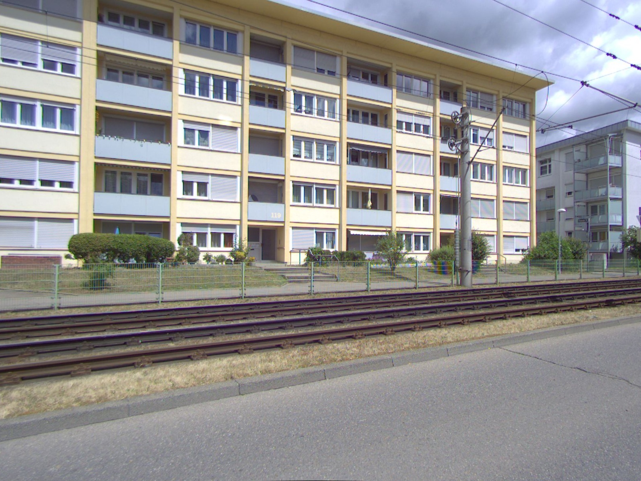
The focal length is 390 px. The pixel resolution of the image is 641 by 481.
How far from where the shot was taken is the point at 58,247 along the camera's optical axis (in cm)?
1830

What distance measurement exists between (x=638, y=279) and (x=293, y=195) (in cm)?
1908

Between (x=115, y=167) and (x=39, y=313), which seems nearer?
(x=39, y=313)

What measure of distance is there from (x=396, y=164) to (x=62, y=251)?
64.9ft

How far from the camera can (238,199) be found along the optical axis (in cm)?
2199

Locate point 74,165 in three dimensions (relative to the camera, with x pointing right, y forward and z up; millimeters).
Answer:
(-11722, 18744, 3414)

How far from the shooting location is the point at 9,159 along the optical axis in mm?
17651

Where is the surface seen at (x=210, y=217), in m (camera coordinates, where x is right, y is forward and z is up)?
(-5.95, 21.39, 1.22)

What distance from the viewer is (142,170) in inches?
828

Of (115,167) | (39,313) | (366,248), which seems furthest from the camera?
(366,248)

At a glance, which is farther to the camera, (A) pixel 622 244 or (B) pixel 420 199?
(A) pixel 622 244

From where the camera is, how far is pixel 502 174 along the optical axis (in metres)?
31.5

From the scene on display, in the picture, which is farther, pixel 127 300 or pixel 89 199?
pixel 89 199

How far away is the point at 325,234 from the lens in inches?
981

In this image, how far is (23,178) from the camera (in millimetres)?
18305

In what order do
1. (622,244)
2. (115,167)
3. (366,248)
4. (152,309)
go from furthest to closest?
(622,244) → (366,248) → (115,167) → (152,309)

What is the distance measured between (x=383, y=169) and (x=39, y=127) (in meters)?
18.8

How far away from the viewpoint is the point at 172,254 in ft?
62.1

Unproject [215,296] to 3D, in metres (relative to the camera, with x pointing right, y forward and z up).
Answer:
(-3.19, 11.96, -1.65)

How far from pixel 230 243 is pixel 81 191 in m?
7.55

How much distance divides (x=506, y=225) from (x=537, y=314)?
79.7 feet

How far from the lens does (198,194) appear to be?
21208mm

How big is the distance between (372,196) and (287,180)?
294 inches
